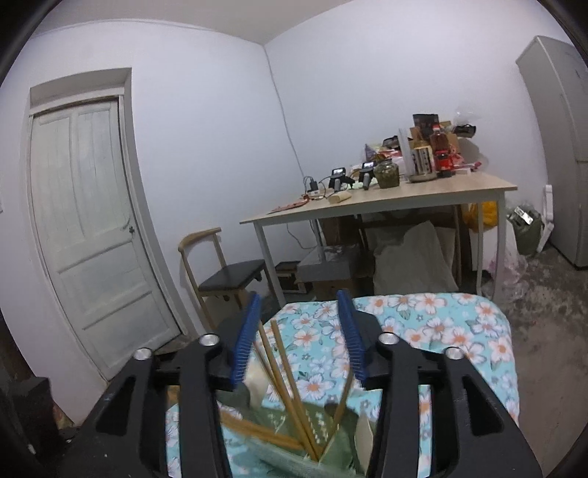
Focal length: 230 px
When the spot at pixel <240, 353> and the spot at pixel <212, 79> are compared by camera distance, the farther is the spot at pixel <212, 79>.
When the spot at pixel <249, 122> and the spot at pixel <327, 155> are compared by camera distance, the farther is the spot at pixel <327, 155>.
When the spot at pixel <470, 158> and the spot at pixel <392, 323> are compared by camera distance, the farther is the spot at pixel <470, 158>.
